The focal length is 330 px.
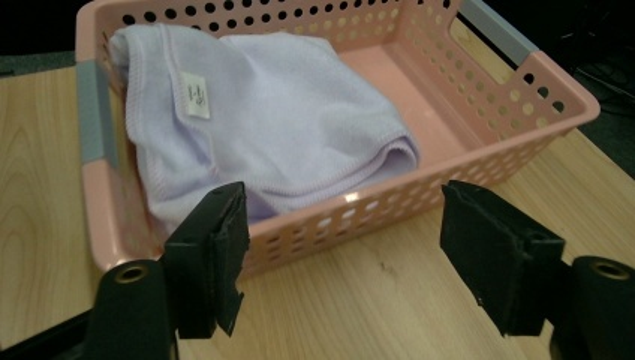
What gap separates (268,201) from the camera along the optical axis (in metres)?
0.206

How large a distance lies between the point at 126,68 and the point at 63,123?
10.3 centimetres

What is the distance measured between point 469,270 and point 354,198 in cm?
7.7

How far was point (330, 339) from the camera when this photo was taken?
0.649 ft

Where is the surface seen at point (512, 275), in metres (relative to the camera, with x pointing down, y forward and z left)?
(0.020, 0.067, -0.041)

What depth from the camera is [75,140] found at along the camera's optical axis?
26.3 centimetres

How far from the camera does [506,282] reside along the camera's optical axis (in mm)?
69

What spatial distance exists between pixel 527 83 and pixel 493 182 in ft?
0.256

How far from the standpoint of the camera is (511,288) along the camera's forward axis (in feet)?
0.223

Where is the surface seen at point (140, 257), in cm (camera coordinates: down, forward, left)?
(3.7, 15.3, 8.4)

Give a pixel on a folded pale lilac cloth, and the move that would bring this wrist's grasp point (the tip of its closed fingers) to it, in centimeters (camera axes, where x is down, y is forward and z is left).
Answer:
(285, 113), offset (-5.7, 13.5, 3.3)

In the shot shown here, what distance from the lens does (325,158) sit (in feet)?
0.761

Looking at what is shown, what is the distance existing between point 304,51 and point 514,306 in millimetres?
236

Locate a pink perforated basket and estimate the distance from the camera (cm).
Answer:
[568, 102], 21.5 cm

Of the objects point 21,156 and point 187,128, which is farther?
point 21,156

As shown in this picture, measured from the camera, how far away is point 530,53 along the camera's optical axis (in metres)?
0.232

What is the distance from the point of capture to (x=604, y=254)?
24.2 centimetres

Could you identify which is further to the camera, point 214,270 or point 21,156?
point 21,156

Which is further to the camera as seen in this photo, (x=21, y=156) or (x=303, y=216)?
(x=21, y=156)
